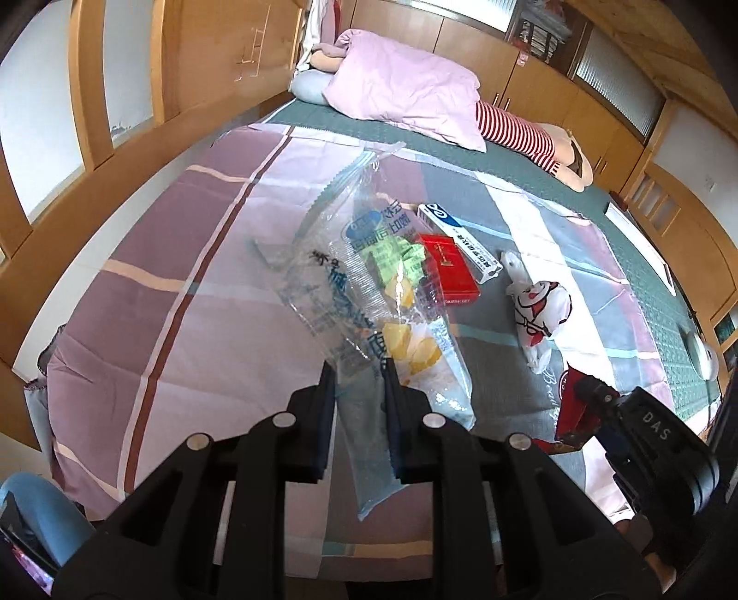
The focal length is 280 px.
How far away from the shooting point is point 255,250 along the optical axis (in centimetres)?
28.6

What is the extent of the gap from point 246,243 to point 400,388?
254 mm

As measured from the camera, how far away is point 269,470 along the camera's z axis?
55 mm

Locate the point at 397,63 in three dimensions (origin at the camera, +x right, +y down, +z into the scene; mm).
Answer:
(123, -709, 641)

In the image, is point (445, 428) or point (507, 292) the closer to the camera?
point (445, 428)

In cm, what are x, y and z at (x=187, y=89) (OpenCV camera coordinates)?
(-26.4, -32.4, 29.2)

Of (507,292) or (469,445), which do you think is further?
(507,292)

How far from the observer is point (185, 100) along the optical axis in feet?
0.986

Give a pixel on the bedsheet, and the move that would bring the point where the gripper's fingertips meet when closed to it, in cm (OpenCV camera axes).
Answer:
(162,323), offset (-17.4, -1.1, 7.8)

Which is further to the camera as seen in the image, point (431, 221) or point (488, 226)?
point (488, 226)

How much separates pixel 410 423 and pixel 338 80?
0.816 m

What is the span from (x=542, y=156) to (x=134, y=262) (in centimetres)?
123.2

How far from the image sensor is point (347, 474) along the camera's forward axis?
17.3 centimetres

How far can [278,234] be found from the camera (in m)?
0.309

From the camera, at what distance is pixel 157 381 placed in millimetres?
178

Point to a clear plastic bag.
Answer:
(369, 286)

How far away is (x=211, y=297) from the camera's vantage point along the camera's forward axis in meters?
0.239

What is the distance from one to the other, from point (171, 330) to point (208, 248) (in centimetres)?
10.4

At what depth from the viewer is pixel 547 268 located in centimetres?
39.3
